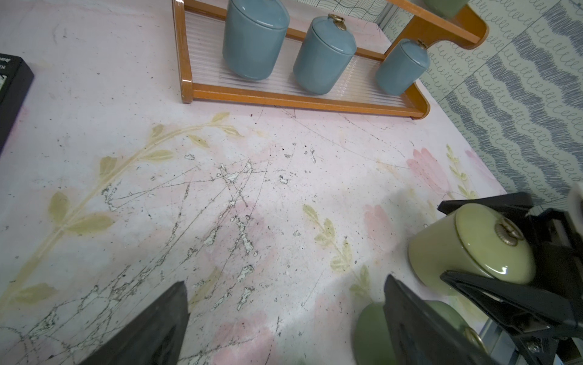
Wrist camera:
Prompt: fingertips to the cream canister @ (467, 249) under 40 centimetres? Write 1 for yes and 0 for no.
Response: 1

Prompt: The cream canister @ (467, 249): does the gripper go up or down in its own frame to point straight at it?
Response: down

